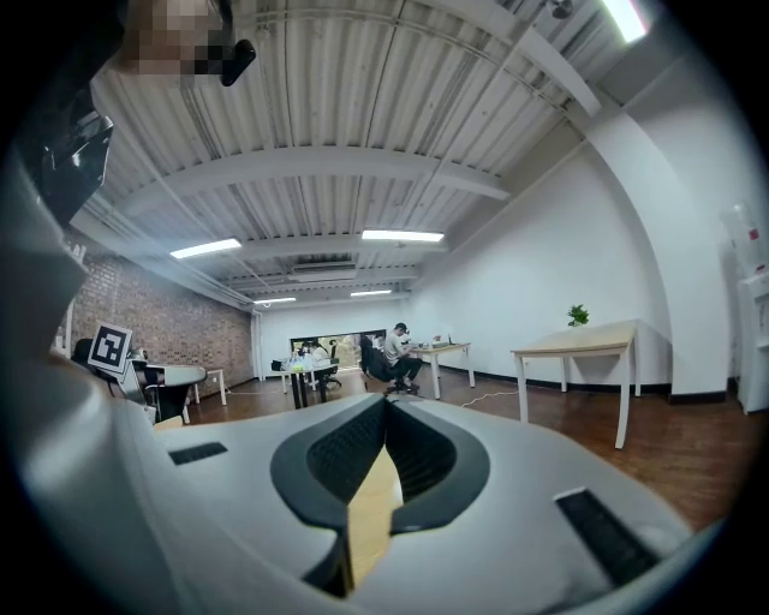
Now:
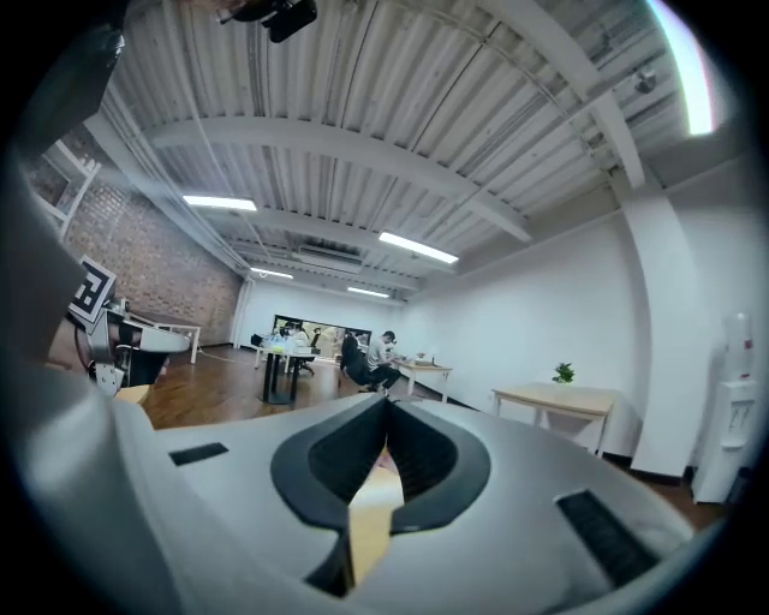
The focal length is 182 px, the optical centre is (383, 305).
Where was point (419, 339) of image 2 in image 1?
[432, 323]
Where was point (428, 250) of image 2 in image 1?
[412, 235]
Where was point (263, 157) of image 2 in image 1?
[232, 196]
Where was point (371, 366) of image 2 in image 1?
[392, 361]
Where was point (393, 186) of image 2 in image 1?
[360, 185]
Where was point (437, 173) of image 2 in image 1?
[397, 160]
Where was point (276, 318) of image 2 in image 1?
[292, 342]
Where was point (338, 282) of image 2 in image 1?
[340, 292]
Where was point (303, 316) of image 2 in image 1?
[317, 333]
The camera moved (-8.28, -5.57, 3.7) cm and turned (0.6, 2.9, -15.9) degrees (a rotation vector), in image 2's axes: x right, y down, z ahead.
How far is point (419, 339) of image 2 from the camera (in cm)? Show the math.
In image 1: (432, 323)
Lens distortion: small
Without the rotation = (432, 323) rotated by (-0.6, -2.9, 15.9) degrees = (415, 336)
Shift in x = 415 - 419 = -4 px, too small to triangulate
Estimated depth ≈ 453.4 cm
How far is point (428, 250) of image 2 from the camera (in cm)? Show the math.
In image 1: (412, 235)
Lens distortion: small
Without the rotation = (412, 235) rotated by (-0.6, -2.9, 15.9) degrees = (420, 247)
Shift in x = 420 - 428 = -8 px, too small to triangulate
Estimated depth ≈ 229.7 cm
